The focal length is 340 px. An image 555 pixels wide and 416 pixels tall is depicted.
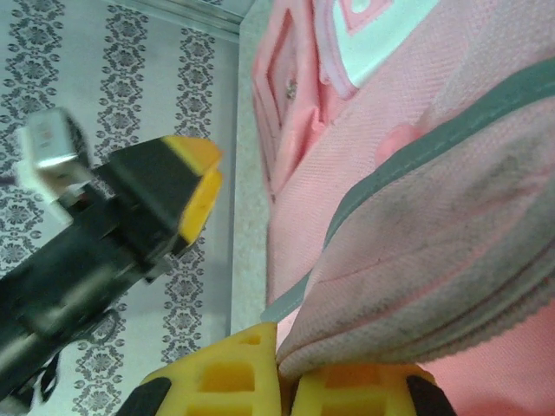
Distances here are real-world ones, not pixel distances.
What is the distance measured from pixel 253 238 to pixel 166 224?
344 millimetres

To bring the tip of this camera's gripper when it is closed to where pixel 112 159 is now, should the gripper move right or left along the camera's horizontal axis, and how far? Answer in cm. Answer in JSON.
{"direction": "left", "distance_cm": 9.7}

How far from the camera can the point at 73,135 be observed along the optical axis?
0.226m

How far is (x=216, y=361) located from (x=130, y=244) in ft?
0.464

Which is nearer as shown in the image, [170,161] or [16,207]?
[170,161]

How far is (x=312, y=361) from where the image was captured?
0.068 metres

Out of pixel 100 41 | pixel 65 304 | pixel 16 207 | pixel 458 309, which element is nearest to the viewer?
pixel 458 309

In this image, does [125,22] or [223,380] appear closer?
[223,380]

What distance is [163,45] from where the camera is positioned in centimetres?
66.1

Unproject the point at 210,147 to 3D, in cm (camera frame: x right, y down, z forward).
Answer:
(-4.4, -4.2, 22.5)

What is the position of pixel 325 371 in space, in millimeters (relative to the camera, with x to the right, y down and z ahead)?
(10, 32, 68)

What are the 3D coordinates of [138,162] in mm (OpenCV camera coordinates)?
(-82, -29, 200)

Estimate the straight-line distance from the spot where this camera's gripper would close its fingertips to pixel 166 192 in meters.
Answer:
0.132

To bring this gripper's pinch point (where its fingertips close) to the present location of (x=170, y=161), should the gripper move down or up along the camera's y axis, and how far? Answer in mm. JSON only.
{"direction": "up", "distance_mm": 66}

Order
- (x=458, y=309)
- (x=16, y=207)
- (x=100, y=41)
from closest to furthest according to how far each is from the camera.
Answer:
(x=458, y=309), (x=16, y=207), (x=100, y=41)

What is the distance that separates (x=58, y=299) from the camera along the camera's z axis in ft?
0.636

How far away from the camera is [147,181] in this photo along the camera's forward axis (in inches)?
7.79

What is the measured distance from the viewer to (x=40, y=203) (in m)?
0.542

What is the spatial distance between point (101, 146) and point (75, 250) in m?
0.456

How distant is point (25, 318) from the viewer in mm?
188

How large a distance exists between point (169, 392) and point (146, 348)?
0.611 metres

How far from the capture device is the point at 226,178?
0.691m

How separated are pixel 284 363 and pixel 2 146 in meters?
0.643

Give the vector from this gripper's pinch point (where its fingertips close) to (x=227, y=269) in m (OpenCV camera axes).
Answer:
(-0.100, 0.080, 0.582)

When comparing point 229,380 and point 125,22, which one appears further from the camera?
point 125,22

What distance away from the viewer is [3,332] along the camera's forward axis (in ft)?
0.607
